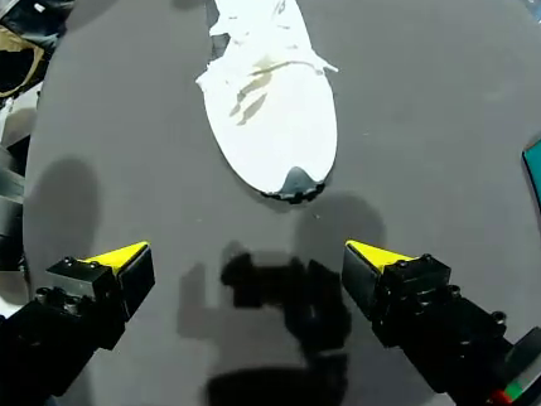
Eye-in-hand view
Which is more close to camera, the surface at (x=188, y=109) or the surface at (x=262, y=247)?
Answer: The surface at (x=262, y=247)
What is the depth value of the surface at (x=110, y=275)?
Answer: About 7.3 cm
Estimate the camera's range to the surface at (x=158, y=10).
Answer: About 29.3 cm
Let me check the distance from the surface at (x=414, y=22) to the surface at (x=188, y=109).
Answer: About 30.7 cm
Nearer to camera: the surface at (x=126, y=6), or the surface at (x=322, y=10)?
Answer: The surface at (x=322, y=10)
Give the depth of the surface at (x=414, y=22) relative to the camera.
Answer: About 25.2 cm
